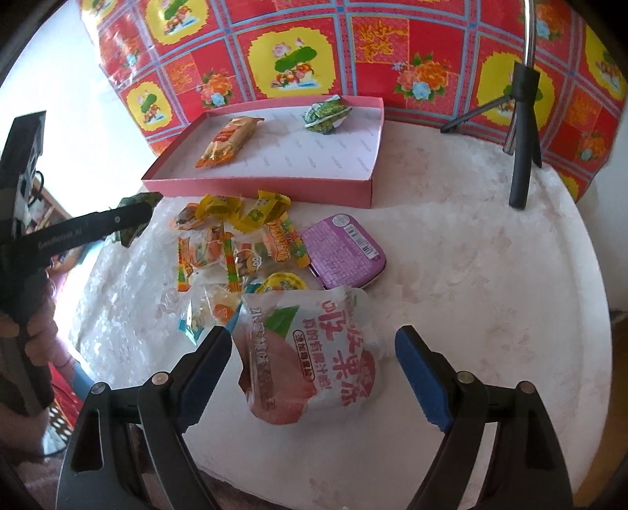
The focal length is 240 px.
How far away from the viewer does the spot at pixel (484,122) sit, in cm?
The depth is 21.7 centimetres.
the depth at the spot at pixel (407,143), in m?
Looks like 0.238 metres.
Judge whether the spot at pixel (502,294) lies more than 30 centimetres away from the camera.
no
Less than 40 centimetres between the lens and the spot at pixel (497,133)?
yes
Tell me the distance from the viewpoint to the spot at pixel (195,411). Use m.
Its depth is about 0.062 metres.
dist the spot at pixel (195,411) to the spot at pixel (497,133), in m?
I get 0.397 metres.
